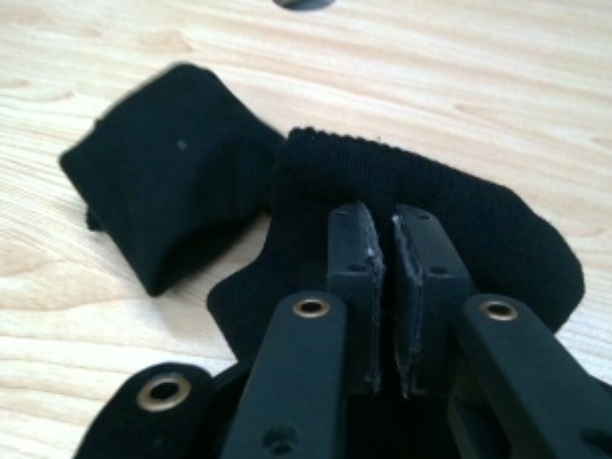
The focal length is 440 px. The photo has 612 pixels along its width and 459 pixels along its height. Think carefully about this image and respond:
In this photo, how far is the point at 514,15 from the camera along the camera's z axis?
0.292m

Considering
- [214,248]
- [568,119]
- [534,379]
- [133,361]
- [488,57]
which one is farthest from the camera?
[488,57]

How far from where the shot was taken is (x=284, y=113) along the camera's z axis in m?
0.248

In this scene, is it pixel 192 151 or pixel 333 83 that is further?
pixel 333 83

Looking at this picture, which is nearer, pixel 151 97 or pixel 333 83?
pixel 151 97

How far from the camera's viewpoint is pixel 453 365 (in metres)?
0.074

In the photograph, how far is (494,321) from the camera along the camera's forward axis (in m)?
0.066

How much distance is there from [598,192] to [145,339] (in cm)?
21.6

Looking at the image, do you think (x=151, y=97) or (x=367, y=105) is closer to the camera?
(x=151, y=97)

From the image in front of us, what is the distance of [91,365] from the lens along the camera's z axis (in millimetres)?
174

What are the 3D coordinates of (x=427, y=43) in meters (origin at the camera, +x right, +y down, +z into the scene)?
(0.080, -0.122, 0.279)

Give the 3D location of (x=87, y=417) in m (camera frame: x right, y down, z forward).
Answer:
(-0.078, 0.067, 0.164)

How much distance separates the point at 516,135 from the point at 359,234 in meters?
0.177

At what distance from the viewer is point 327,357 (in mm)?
61

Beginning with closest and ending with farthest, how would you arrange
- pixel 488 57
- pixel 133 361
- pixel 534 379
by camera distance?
1. pixel 534 379
2. pixel 133 361
3. pixel 488 57

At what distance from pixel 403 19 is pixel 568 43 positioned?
11.0cm

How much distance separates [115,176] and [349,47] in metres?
0.171

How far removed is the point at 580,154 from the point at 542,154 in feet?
0.066

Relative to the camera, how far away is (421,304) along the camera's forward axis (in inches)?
2.97

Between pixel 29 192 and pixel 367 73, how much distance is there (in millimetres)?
194

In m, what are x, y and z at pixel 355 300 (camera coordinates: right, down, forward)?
(0.009, 0.013, 0.079)

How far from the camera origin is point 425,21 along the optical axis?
29.2 centimetres

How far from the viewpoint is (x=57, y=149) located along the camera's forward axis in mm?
244
